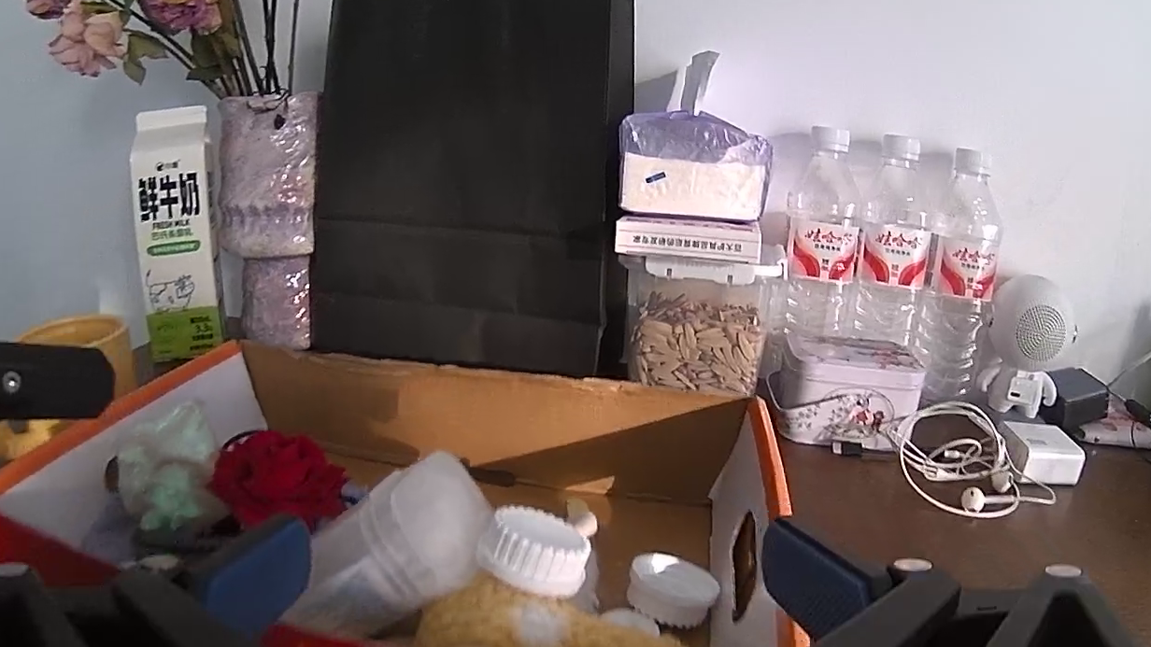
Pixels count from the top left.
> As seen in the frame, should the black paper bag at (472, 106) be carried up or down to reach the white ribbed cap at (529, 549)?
Down
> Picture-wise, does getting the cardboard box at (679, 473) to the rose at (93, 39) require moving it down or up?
Up
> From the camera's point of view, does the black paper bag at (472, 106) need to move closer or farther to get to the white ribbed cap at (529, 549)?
Closer
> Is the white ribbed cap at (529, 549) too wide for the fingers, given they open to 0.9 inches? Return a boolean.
True
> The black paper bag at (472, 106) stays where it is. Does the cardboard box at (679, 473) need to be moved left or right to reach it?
Left
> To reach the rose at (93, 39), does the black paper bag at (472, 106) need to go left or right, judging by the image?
Left
